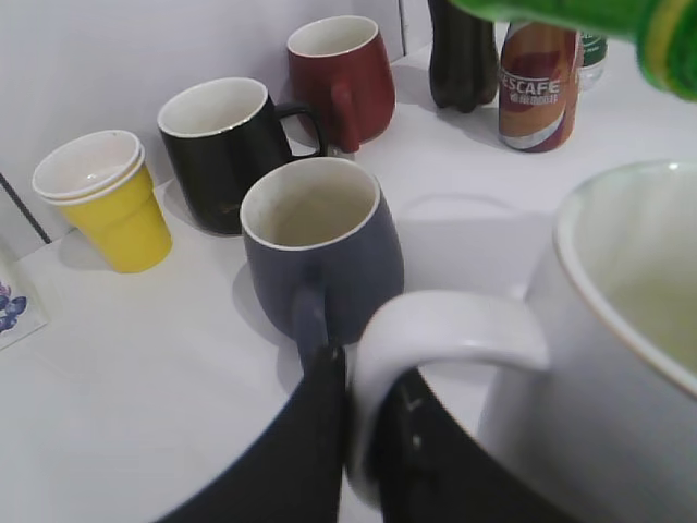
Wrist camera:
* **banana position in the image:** not in view
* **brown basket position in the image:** brown basket not found
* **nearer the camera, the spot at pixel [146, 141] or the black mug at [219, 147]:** the black mug at [219, 147]
